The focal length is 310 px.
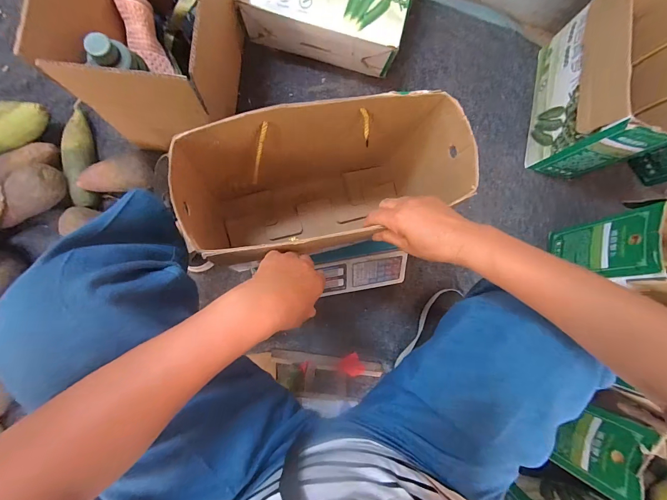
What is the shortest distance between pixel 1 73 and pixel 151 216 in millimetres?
666

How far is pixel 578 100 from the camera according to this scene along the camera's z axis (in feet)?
2.200

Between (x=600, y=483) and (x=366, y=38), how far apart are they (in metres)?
0.959

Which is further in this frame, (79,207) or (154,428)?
(79,207)

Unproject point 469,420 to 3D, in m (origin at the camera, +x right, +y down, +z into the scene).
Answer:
(0.150, 0.188, 0.346)

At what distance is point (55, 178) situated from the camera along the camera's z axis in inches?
24.34

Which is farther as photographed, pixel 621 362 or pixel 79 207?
pixel 79 207

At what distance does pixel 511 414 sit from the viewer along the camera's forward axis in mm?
319

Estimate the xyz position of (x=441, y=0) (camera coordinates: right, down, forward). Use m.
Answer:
(0.282, -0.654, 0.822)

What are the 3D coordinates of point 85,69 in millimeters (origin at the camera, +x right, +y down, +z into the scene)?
(-379, -276, 480)

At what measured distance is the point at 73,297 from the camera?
0.246 metres

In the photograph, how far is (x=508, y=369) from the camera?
32.4 cm

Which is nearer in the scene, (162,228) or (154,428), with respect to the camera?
(154,428)

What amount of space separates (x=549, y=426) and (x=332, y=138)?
0.473 metres

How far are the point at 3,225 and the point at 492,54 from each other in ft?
3.925

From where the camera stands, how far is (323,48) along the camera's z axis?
2.326 feet

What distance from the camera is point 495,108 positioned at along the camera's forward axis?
2.709ft

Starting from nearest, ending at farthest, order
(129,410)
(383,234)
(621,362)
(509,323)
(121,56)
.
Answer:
(129,410) → (621,362) → (509,323) → (383,234) → (121,56)

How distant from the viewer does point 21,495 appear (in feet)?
0.630

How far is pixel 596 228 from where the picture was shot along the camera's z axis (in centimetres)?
68.1

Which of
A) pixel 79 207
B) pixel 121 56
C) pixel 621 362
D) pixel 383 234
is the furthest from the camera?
pixel 79 207

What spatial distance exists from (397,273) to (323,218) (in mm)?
212

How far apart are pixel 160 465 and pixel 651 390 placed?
423 millimetres
